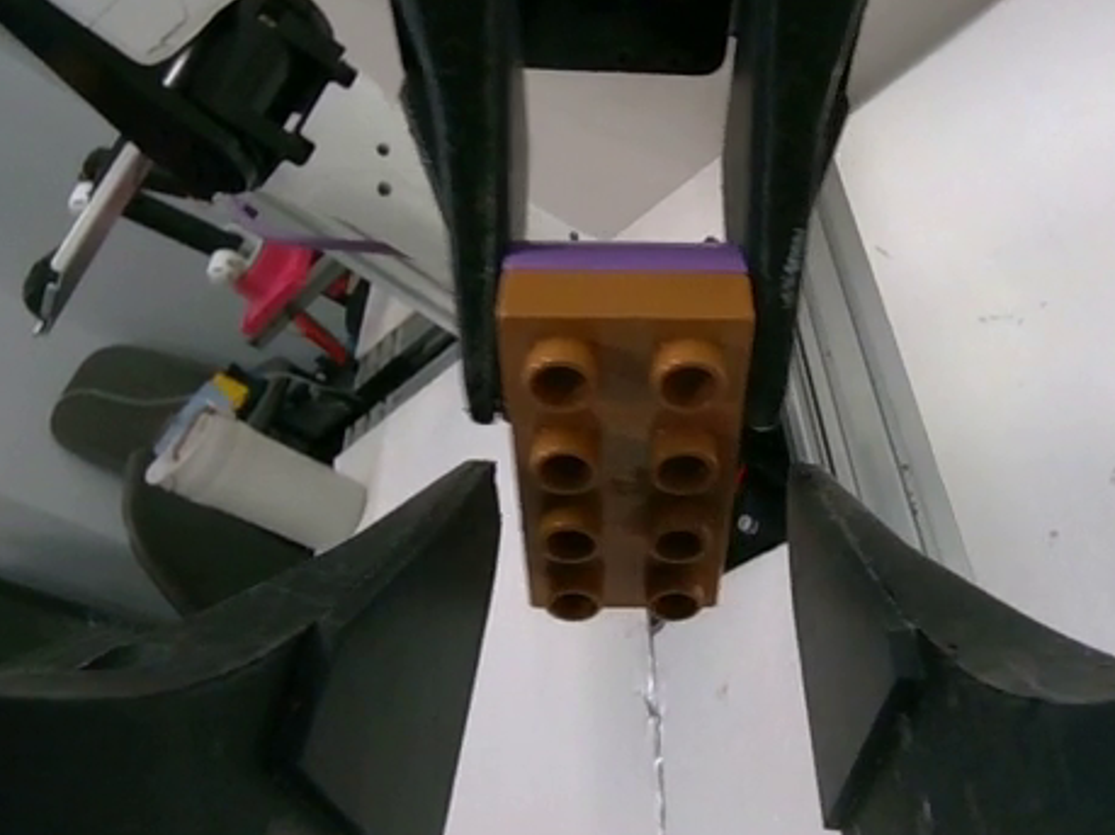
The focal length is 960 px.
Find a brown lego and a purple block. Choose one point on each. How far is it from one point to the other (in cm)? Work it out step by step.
Brown lego: at (625, 360), depth ≈ 12.1 cm
Purple block: at (567, 256), depth ≈ 12.6 cm
Gap in the image plane ≈ 1.6 cm
Depth gap = 12.6 - 12.1 = 0.5 cm
Distance = √(gap in the image plane² + depth gap²) = √(1.6² + 0.5²) = 1.7 cm
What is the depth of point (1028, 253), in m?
0.56
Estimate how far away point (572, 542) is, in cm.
14.2
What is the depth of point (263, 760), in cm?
6.8
